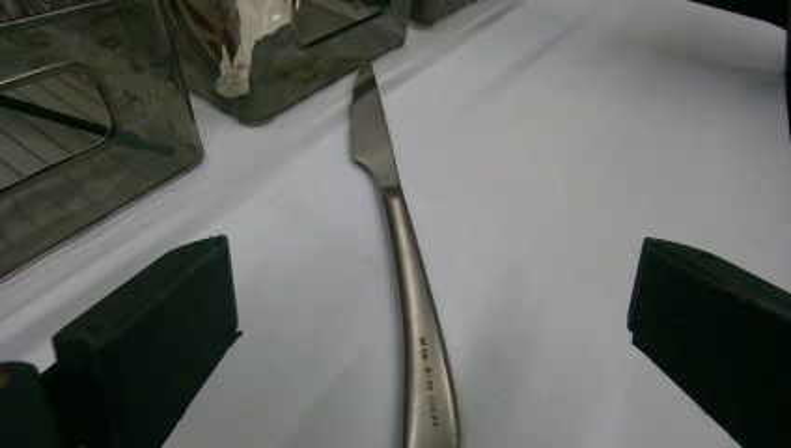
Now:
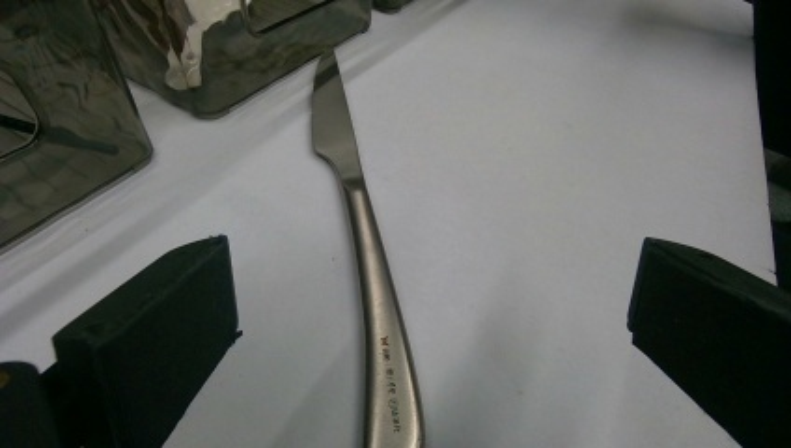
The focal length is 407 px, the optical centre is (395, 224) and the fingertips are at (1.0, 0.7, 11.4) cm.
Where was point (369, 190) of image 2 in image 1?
[406, 198]
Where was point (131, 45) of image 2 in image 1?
[189, 55]
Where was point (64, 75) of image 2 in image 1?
[136, 82]
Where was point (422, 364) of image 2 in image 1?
[455, 364]
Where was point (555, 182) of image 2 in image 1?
[584, 196]
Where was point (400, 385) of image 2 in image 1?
[437, 383]
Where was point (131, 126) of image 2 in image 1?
[186, 130]
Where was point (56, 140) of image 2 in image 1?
[123, 142]
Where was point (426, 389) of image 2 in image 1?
[459, 387]
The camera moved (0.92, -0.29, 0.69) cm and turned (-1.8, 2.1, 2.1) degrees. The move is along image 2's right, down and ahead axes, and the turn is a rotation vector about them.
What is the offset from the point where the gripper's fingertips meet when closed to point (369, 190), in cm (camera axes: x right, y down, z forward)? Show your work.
Same point in image 1: (406, 198)
Lens distortion: small
Without the rotation = (406, 198) rotated by (1.8, -2.1, -2.1) degrees = (390, 185)
Parallax in x = 390 - 369 = 21 px
Pixels from centre = 390 - 395 = -5 px
Depth = (focal length * move right - pixels from centre * move ahead) / parallax = (407 * 0.92 - (-5) * 0.69) / 21 = (374.44 - (-3.45)) / 21 = 377.89 / 21 = 18.0 cm
Right of the camera = (x - centre x) * depth / focal length = (369 - 395) * 18.0 / 407 = -1.1 cm
Down from the camera = (y - centre y) * depth / focal length = (190 - 224) * 18.0 / 407 = -1.5 cm
Offset = (right, down, depth) - fingertips = (-1.1, -1.5, 18.0) - (1.0, 0.7, 11.4) = (-2.1, -2.2, 6.6) cm
Between the fingers? no
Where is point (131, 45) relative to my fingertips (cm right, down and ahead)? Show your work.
Same point in image 1: (189, 55)
Lens distortion: small
Without the rotation = (189, 55) rotated by (1.8, -2.1, -2.1) degrees = (160, 44)
Parallax in x = 160 - 131 = 29 px
Pixels from centre = 160 - 395 = -235 px
Depth = (focal length * move right - pixels from centre * move ahead) / parallax = (407 * 0.92 - (-235) * 0.69) / 29 = (374.44 - (-162.15)) / 29 = 536.59 / 29 = 18.5 cm
Right of the camera: about -12.2 cm
Down from the camera: about -8.2 cm
Offset = (right, down, depth) - fingertips = (-12.2, -8.2, 18.5) - (1.0, 0.7, 11.4) = (-13.2, -8.9, 7.1) cm
Between the fingers? no
